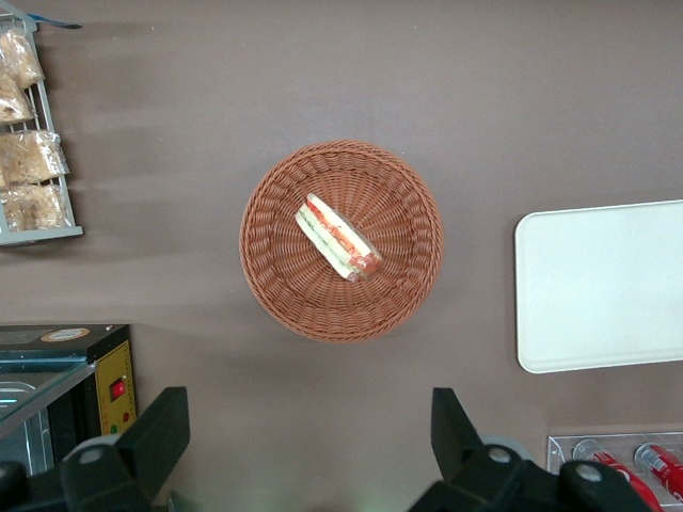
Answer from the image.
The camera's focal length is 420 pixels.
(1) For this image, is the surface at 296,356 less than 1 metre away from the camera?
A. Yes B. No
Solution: A
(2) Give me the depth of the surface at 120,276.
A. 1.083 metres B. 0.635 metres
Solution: B
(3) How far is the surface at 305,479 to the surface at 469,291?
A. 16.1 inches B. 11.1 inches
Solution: A
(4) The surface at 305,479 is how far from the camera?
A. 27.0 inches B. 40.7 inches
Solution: A
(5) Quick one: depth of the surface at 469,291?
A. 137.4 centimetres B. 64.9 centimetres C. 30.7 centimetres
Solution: B
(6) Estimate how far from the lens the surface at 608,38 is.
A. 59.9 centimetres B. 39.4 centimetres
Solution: A
